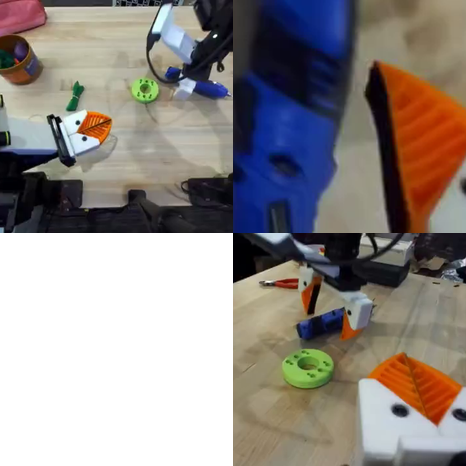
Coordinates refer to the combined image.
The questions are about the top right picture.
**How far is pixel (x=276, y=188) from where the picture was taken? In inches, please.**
Around 8.7 in

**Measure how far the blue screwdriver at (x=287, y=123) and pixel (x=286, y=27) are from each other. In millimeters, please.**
Around 41 mm

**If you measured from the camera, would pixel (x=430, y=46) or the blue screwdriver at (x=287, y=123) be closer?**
The blue screwdriver at (x=287, y=123)

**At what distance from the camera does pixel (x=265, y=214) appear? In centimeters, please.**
Around 21.8 cm

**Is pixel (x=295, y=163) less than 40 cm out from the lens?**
Yes

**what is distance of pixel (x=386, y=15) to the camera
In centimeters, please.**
Around 23.1 cm

